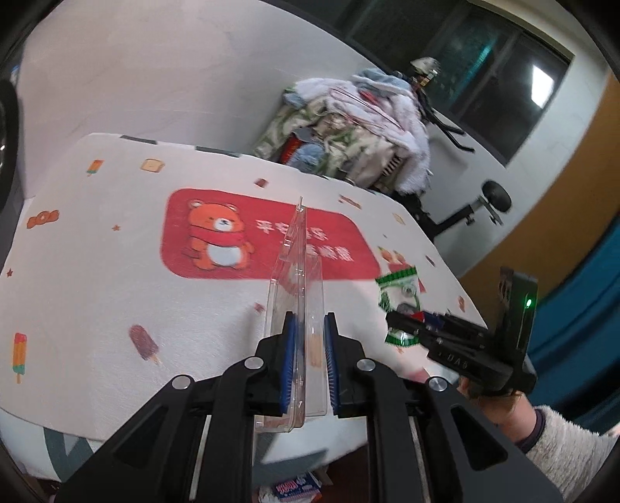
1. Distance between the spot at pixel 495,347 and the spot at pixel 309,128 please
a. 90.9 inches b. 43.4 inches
b.
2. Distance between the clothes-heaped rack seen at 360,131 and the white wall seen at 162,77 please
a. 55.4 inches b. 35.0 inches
b.
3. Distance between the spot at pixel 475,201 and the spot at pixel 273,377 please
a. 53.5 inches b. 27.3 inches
a.
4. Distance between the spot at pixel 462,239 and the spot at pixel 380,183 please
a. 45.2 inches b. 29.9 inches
b.
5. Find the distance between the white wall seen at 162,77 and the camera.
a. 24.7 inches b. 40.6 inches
a.
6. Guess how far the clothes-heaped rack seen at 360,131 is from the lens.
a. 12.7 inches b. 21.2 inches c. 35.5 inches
c.
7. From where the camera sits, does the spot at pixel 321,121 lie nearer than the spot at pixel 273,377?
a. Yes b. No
b.
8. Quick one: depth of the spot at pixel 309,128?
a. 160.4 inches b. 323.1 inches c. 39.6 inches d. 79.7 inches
c.
